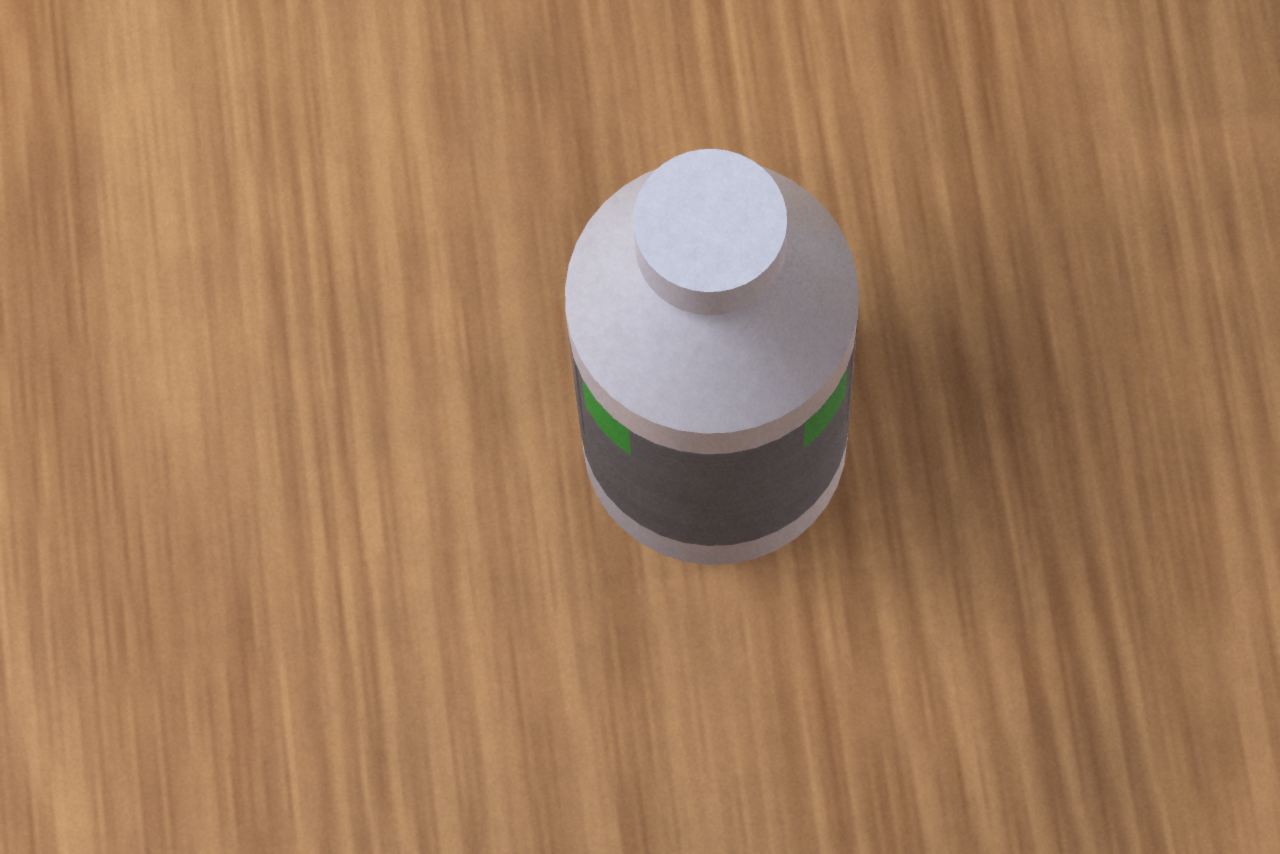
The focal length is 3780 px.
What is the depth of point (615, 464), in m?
0.812
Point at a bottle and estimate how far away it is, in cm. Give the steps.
Location: (713, 356)
Edges: (571, 357), (854, 357)
Size in pixels = 854 − 571 = 283 px
Physical size ≈ 5.8 cm
Distance = focal length × physical size / size in pixels = 3780 × 5.8 / 283 = 77.5 cm
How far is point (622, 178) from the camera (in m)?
0.885
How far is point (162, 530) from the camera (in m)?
0.860
